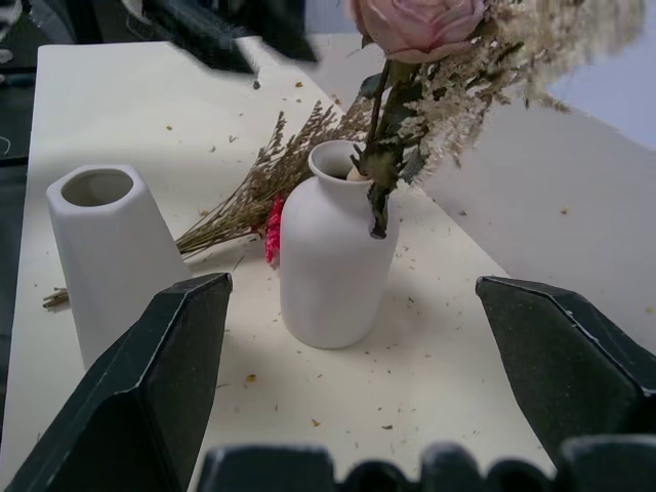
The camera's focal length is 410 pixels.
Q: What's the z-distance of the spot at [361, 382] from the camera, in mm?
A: 276 mm
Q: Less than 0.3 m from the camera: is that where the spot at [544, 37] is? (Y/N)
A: Y
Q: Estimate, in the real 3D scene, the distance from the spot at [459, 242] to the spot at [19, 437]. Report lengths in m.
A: 0.366 m
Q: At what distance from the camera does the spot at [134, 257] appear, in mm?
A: 190 mm
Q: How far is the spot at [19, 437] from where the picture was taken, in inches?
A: 9.1 in
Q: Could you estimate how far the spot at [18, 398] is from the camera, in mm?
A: 246 mm
